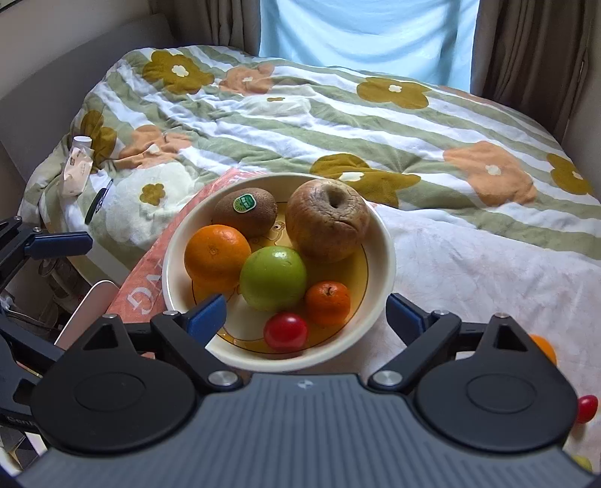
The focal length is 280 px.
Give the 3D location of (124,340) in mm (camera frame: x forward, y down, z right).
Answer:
(66, 32, -54)

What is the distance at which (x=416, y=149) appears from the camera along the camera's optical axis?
687 millimetres

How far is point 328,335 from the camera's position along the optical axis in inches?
8.07

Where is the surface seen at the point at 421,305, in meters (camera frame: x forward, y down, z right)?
(0.227, 0.065, 0.104)

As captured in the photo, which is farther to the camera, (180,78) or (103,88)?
(180,78)

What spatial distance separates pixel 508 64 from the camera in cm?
84.2

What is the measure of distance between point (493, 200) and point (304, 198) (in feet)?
1.88

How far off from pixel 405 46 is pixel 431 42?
13.7 centimetres

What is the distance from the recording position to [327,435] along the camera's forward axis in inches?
1.62

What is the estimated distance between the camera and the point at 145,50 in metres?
0.87

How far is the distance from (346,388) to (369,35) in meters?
1.51

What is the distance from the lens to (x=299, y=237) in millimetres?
221

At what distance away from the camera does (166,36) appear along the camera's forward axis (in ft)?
3.70

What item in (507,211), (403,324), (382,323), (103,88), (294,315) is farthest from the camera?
(103,88)

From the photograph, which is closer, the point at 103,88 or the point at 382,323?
the point at 382,323

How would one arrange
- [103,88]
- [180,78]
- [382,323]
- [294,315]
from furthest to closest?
[180,78]
[103,88]
[382,323]
[294,315]

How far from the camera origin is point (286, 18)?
1.17 metres

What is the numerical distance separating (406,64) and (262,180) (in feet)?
4.31

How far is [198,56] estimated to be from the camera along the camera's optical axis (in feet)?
3.52

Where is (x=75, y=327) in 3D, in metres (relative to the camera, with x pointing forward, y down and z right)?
(0.183, 0.089, -0.212)

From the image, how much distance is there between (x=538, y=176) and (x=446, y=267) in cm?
70.0

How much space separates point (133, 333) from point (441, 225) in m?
0.31

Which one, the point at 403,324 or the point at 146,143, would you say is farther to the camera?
the point at 146,143
